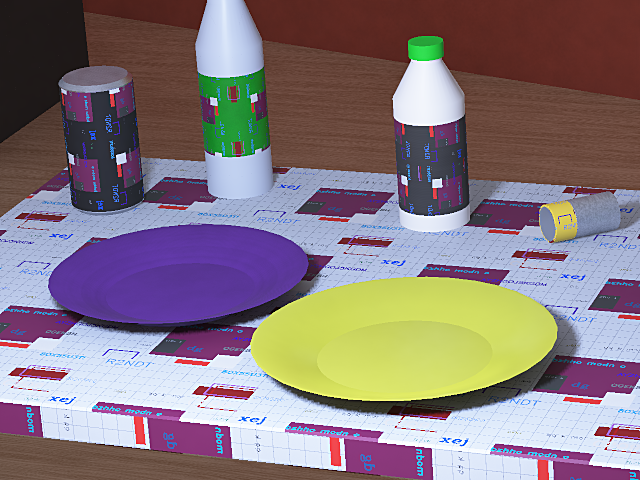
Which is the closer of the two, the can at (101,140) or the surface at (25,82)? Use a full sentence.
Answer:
Between the can at (101,140) and the surface at (25,82), the one more in the foreground is the can at (101,140).
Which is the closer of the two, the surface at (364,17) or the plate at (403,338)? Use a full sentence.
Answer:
Between the surface at (364,17) and the plate at (403,338), the one more in the foreground is the plate at (403,338).
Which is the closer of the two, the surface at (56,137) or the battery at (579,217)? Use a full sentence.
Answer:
Between the surface at (56,137) and the battery at (579,217), the one more in the foreground is the battery at (579,217).
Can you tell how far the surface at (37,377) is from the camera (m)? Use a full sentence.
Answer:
From the lens, the surface at (37,377) is about 1.94 m away.
